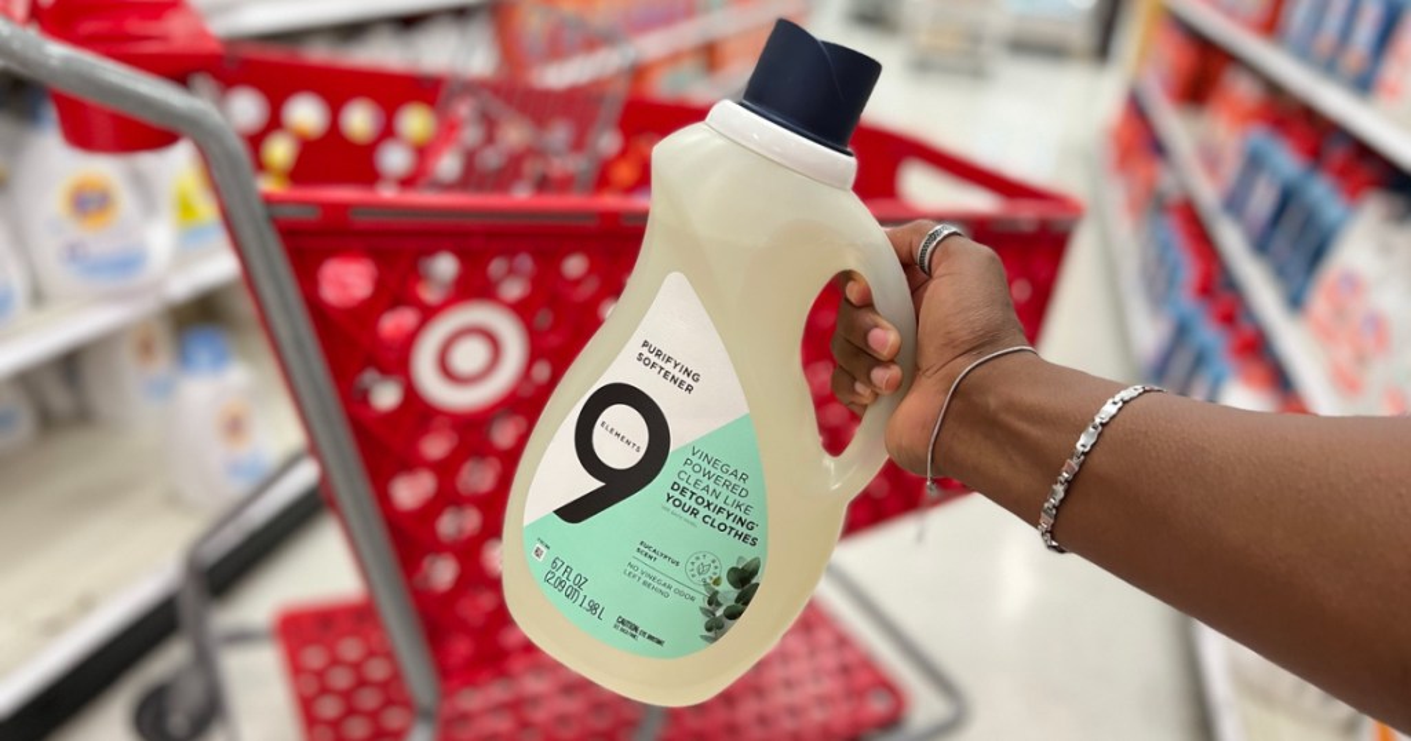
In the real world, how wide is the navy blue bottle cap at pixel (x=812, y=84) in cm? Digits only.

4.4

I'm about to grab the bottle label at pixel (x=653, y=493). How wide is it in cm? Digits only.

9.7

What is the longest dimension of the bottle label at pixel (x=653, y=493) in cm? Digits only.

16.0

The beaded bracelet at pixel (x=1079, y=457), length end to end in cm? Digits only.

6.9

